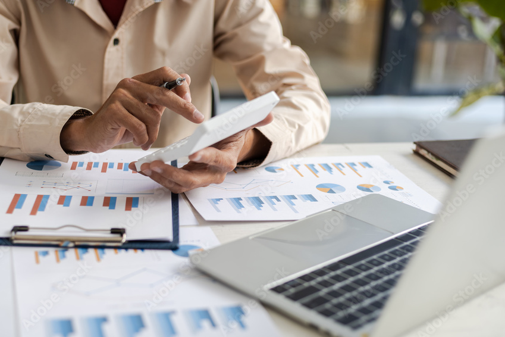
depth of the clipboard clip at [68, 239]
Roughly 75.8 cm

At what distance from the camera does the clipboard at [68, 239] appear?
Roughly 75.9 cm

Can you tell how far the document at [304, 188] is from the camera?
Roughly 92.4 cm

